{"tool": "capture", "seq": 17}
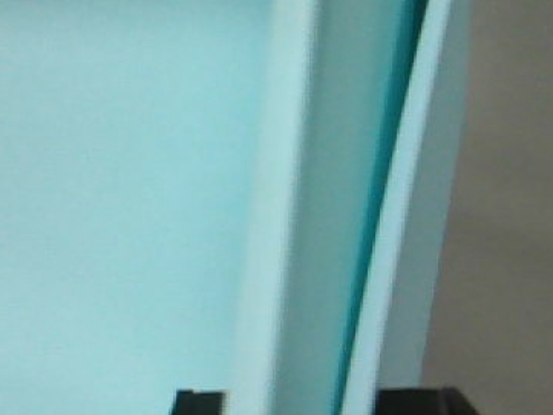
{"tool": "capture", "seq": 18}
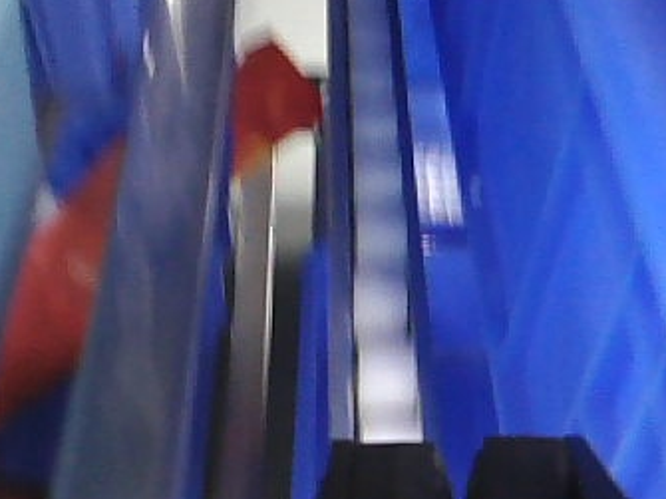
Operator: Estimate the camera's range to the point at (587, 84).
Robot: 0.280 m
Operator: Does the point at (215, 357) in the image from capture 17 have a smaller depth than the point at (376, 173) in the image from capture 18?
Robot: yes
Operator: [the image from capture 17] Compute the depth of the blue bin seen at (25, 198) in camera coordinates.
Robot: 0.216 m
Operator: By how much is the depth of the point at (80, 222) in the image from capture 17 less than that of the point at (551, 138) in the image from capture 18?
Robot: 0.119 m
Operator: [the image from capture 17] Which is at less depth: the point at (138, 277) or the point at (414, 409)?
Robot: the point at (414, 409)
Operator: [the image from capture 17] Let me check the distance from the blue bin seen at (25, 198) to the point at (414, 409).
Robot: 0.145 m
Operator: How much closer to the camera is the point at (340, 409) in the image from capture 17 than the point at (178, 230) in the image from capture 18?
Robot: 0.306 m
